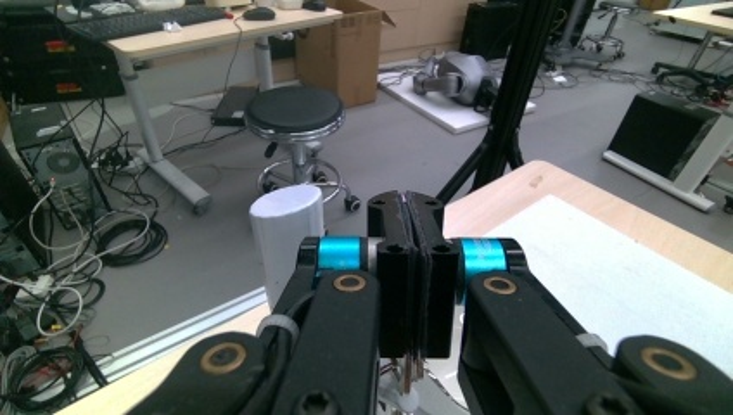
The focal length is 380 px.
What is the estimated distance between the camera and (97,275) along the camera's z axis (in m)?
1.183

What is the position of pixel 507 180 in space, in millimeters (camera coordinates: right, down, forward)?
(232, -44, 619)

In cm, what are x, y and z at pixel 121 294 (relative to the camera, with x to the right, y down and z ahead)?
(-75.4, 26.9, 114.7)

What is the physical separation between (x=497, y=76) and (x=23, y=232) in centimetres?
245.4

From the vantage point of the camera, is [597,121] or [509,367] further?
[597,121]

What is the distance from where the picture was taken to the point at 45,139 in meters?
1.192

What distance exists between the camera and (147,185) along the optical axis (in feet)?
5.135

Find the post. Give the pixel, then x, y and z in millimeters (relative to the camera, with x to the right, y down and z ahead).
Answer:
[286, 234], at (-21, 7, 100)

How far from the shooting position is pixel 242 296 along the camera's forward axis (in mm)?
1170

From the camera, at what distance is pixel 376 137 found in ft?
6.617

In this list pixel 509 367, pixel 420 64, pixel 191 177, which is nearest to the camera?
pixel 509 367

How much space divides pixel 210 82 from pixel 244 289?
96.8 cm

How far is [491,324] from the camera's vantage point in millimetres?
63

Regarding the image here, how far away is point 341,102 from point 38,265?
109.0 centimetres

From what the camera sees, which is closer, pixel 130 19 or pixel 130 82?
pixel 130 19

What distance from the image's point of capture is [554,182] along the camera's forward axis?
0.624m

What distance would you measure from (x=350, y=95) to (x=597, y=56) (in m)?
2.414

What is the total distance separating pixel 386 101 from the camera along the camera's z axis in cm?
237.9
